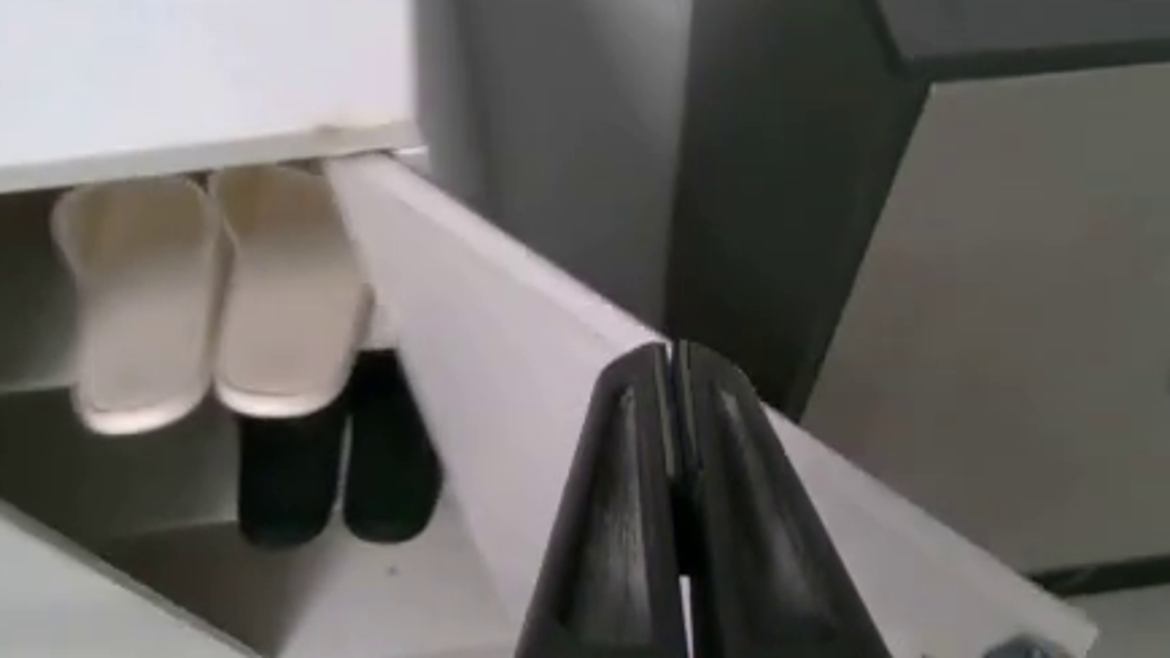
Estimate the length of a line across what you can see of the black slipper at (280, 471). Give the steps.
Actual size ≈ 8.0 cm
Endpoints: (241, 471), (338, 471)
Size in pixels = 338 − 241 = 97 px
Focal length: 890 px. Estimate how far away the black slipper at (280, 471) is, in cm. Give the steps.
Distance = focal length × actual size ÷ size in pixels = 890 × 8.0 ÷ 97 = 73.4 cm
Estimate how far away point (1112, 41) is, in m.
0.33
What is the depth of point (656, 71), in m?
0.69
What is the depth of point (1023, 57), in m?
0.32
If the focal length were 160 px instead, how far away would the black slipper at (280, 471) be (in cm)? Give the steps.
Distance = focal length × actual size ÷ size in pixels = 160 × 8.0 ÷ 97 = 13.2 cm
